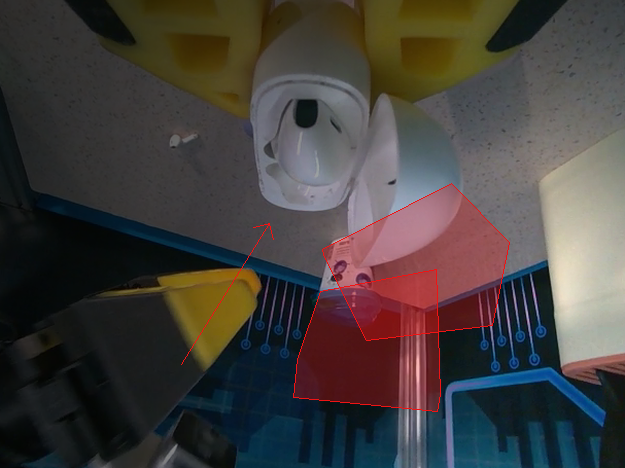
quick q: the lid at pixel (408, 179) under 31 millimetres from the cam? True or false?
false
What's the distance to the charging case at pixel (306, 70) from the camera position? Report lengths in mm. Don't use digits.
fifty-nine millimetres
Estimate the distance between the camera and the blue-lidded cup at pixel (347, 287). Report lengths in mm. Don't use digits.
five hundred twenty-six millimetres
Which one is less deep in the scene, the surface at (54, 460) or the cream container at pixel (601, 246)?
the cream container at pixel (601, 246)
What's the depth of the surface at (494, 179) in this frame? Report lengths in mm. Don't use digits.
four hundred thirty-nine millimetres
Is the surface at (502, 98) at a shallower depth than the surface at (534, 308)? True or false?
true
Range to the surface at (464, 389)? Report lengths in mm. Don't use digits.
six hundred ninety-three millimetres
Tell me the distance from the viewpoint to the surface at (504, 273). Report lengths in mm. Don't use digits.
six hundred thirty millimetres
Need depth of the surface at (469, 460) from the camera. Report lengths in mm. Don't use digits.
six hundred thirty-eight millimetres
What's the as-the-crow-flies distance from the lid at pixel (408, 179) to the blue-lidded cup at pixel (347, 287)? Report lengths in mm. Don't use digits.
four hundred seventy-four millimetres
